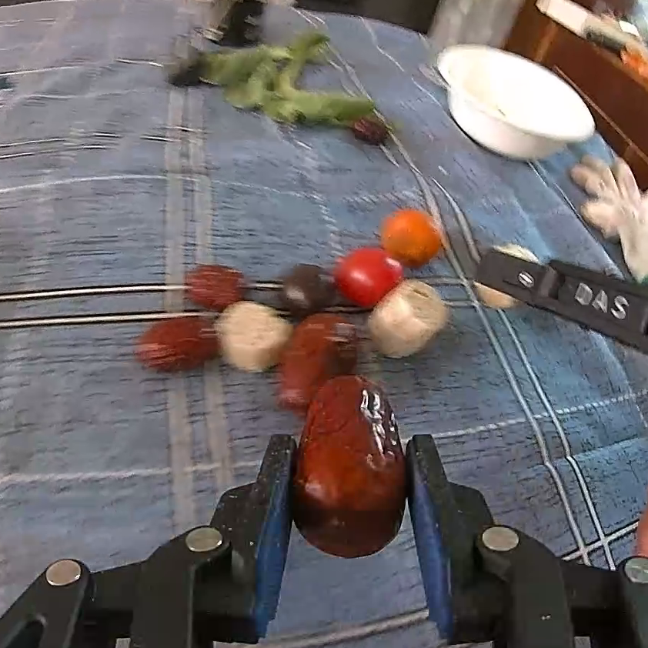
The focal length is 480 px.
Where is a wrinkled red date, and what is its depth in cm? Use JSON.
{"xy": [348, 486], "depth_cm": 9.9}
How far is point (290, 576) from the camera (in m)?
0.142
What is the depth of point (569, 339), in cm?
25.6
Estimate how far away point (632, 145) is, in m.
0.708
